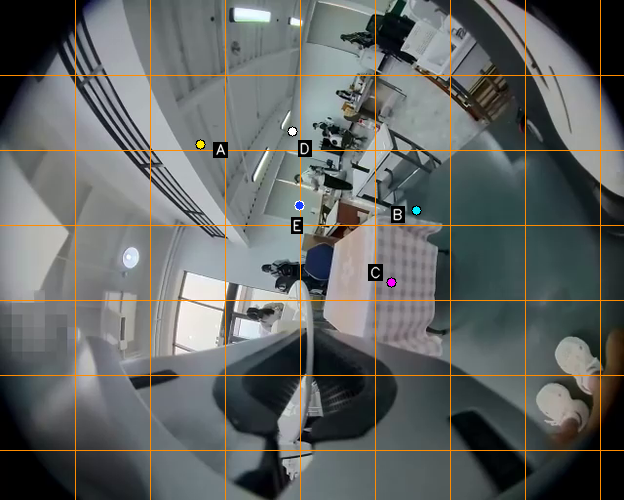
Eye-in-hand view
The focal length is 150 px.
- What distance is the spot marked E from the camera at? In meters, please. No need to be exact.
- 5.0 m
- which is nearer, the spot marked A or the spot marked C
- the spot marked C
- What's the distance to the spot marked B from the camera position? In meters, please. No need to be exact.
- 1.1 m
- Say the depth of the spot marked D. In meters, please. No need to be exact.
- 4.7 m
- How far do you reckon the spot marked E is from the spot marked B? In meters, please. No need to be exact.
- 4.3 m
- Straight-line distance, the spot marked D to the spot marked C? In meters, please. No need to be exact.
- 6.6 m
